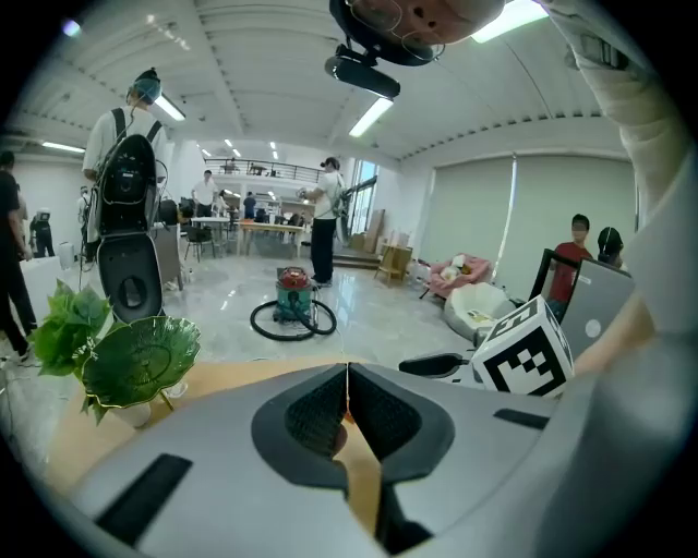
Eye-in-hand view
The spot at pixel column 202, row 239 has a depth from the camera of 2.47 meters.
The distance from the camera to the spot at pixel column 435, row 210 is 3.06 meters.
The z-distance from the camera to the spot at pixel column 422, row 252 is 3.45 meters.
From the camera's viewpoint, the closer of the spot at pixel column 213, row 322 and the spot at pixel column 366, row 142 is the spot at pixel column 213, row 322.
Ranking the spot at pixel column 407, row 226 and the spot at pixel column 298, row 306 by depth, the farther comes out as the spot at pixel column 407, row 226.
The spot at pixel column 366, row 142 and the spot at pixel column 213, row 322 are 4.24 meters apart.
